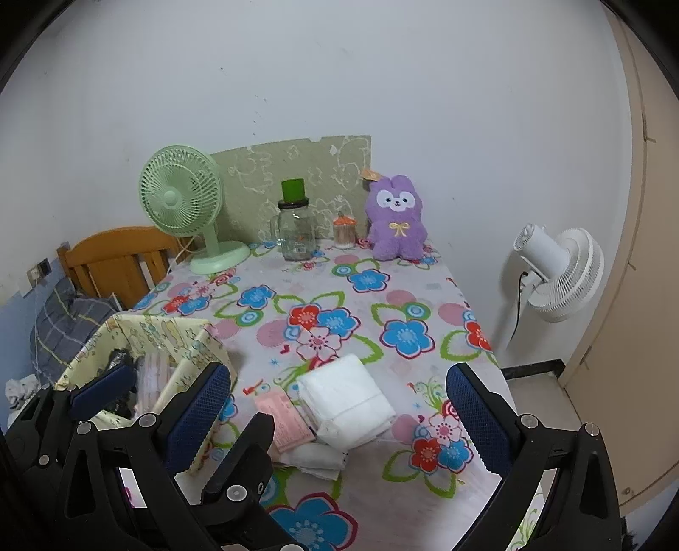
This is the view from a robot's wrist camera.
1. Keeping the pale yellow fabric box at [170, 338] where it is, which way must the purple plush bunny be moved to reach it, right or left?
left
2. Seen in the photo, is the pale yellow fabric box at [170, 338] positioned left or right of the small orange-lidded jar?
left
3. Depth from the camera, the small orange-lidded jar as reference: is the pink packet farther or closer?
closer
4. Going from the green desk fan at [181, 198] to the white floor fan at [556, 276], what are the camera-frame left/right, up/down and forward/back distances? In centimeters, please. Positive means left and down and forward.
(-91.3, +15.4, +6.2)
5. To get to the pink packet in this view, which way must the wooden headboard at [115, 258] slide, left or right?
right
6. In the frame, which way do you look from the green desk fan at [181, 198] to find the pink packet: down or up?
down
7. For the pale yellow fabric box at [170, 338], the stationary target, which direction must the green lid be moved horizontally in the image?
left
